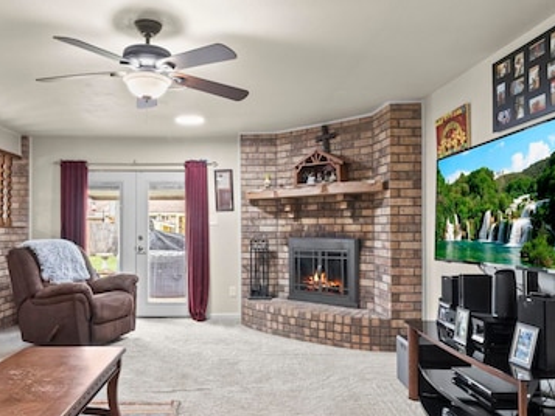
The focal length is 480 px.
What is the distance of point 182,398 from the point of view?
3.03m

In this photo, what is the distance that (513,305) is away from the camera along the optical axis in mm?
2491

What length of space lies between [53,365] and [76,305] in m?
1.99

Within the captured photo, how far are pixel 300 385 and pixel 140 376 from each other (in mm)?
1182

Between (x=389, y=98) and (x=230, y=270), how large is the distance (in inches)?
108

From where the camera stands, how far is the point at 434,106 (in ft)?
13.9

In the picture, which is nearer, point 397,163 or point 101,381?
point 101,381

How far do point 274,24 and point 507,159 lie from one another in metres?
1.44

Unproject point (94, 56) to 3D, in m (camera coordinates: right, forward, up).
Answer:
(-1.22, 3.12, 1.00)

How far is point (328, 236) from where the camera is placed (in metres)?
5.20

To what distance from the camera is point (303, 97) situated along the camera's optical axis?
4261mm

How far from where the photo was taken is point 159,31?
2697 millimetres

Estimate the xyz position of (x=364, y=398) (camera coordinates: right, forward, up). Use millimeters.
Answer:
(553, 3130, -1237)

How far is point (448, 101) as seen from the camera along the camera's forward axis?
398 cm

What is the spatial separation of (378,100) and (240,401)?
2.84m

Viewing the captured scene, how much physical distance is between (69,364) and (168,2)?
1.87 metres

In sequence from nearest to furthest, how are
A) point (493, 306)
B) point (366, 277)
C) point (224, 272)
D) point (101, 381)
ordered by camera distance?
point (101, 381) → point (493, 306) → point (366, 277) → point (224, 272)

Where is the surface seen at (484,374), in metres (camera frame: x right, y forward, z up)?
(1.18, 2.84, -0.97)

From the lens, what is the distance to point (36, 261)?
4.39 meters

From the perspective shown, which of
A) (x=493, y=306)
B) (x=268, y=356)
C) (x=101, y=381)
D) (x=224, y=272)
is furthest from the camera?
(x=224, y=272)

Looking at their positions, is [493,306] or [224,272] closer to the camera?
[493,306]

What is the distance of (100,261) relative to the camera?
5.82 m
